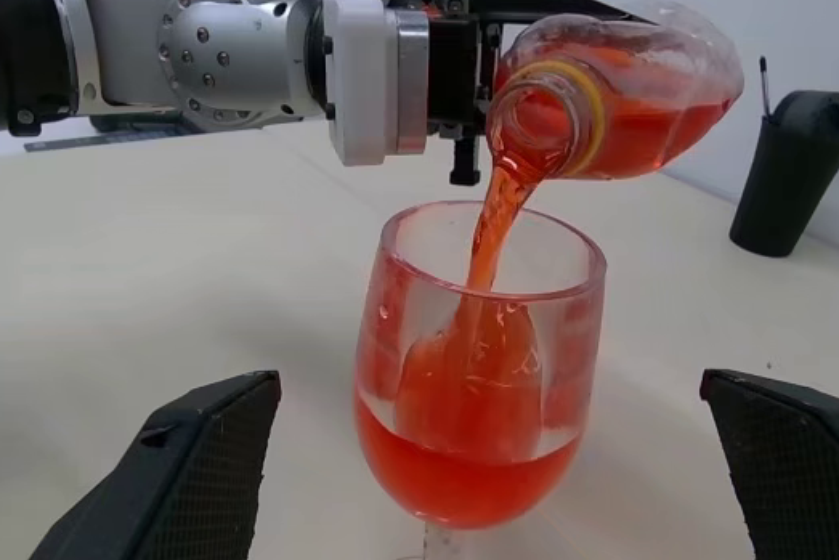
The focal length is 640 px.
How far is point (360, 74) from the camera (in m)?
0.194
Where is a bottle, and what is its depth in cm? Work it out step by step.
Position in the image: (600, 100)
Edges: (603, 22), (625, 176)
Span in pixels = √((625 - 603)² + (176 - 22)²) = 156 px
Actual span ≈ 4.6 cm
Depth = focal length × actual span / span in pixels = 640 × 4.6 / 156 = 18.9 cm
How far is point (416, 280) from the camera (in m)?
0.156
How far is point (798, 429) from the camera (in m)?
0.079
